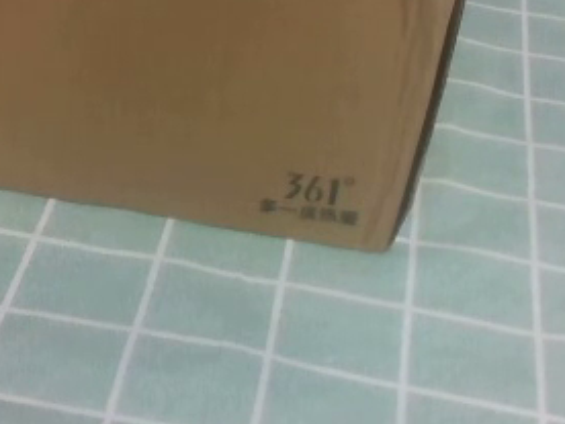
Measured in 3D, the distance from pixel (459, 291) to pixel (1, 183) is 187mm.
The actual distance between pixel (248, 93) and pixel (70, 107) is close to 69mm.
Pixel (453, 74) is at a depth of 610mm.
